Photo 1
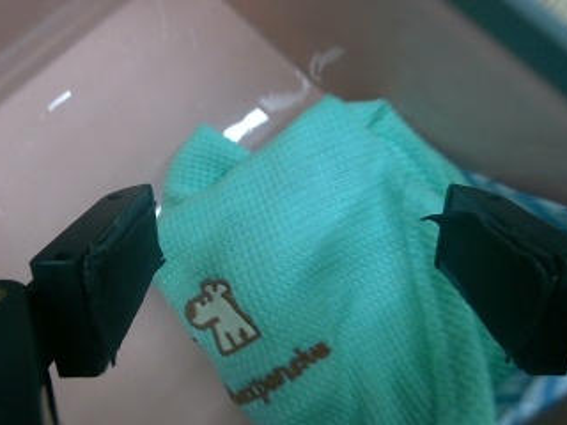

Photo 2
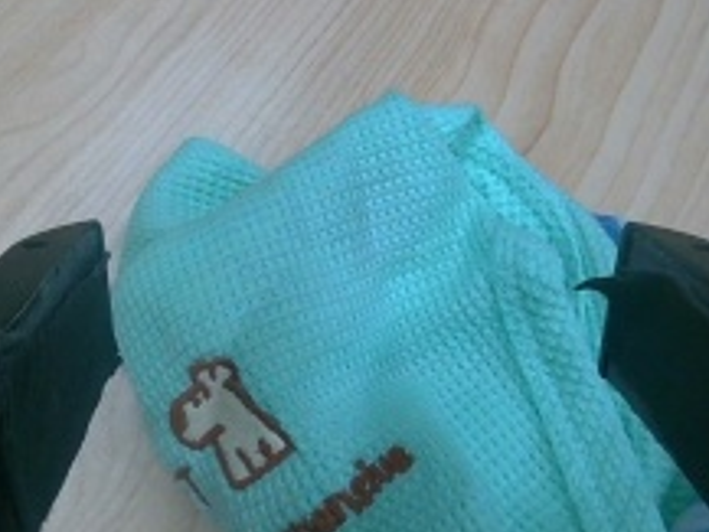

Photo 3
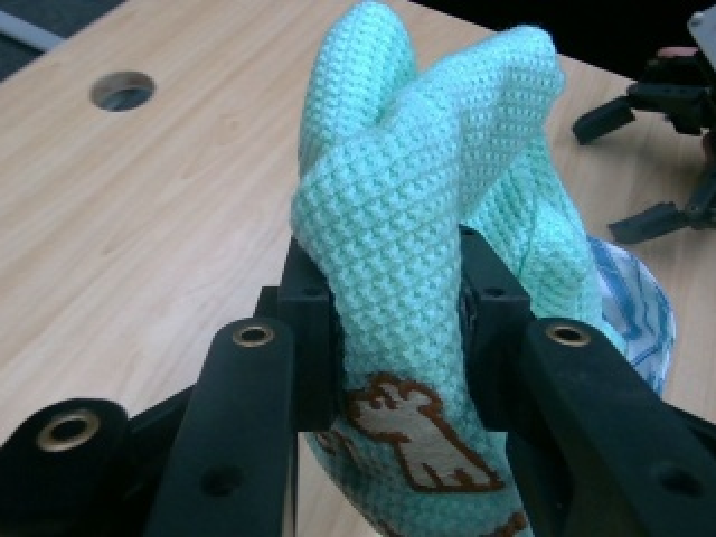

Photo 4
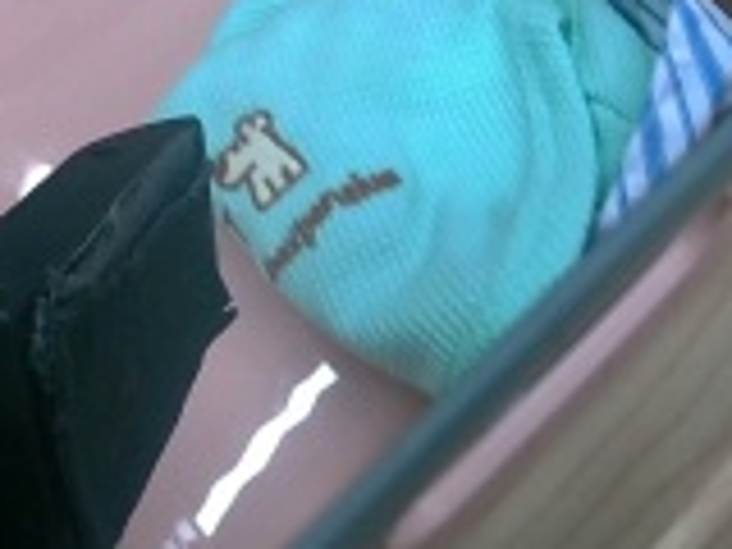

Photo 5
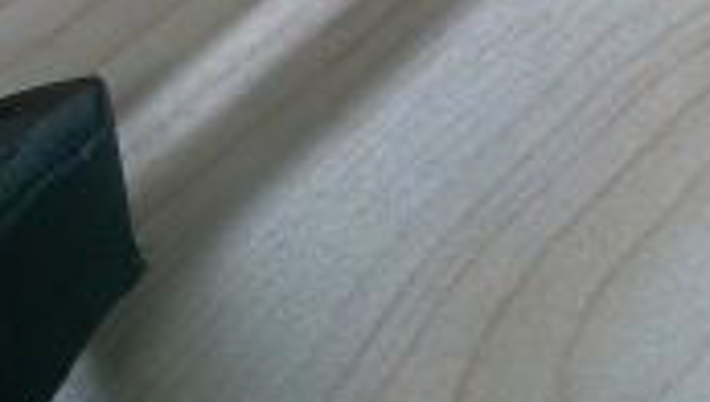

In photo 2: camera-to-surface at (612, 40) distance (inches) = 8.8
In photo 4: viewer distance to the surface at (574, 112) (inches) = 8.3
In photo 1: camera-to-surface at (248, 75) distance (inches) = 7.2
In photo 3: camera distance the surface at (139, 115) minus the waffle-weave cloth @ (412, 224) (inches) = 11.2
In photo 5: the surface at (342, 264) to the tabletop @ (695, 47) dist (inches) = 1.9
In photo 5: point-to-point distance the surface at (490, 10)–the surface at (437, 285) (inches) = 1.3
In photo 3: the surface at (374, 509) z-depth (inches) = 3.7
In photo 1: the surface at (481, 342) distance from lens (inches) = 4.4
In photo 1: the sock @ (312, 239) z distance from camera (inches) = 5.0
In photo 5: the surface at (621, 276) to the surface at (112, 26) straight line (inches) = 2.6
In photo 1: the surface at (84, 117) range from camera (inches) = 7.0
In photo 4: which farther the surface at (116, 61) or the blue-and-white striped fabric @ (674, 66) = surface at (116, 61)
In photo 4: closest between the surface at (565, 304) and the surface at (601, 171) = surface at (565, 304)
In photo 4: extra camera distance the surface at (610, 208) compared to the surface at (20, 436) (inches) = 4.6
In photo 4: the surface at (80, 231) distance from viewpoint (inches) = 3.4
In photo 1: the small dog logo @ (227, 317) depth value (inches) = 4.8
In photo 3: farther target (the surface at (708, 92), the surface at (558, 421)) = surface at (708, 92)
